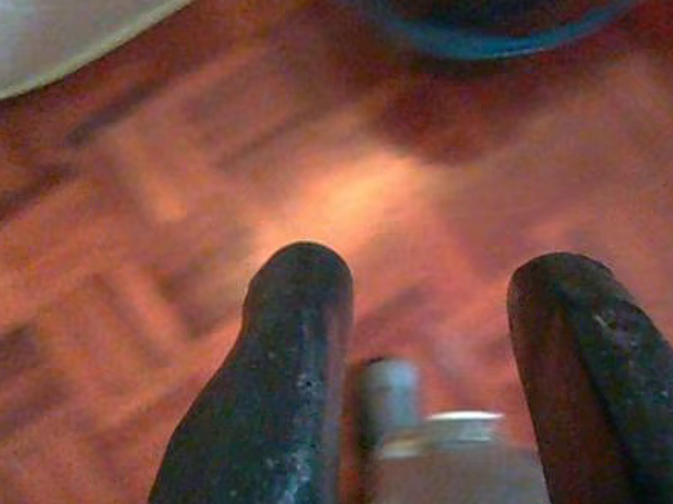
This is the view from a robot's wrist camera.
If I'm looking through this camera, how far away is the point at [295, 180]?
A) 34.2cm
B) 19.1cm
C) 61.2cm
C
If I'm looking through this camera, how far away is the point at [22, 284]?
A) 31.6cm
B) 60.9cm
B
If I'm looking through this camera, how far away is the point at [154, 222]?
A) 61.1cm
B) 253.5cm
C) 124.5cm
A
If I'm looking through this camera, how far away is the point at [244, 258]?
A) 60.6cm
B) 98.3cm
A
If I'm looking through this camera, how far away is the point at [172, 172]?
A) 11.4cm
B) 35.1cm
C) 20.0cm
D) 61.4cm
D
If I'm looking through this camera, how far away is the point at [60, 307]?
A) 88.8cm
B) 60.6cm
B
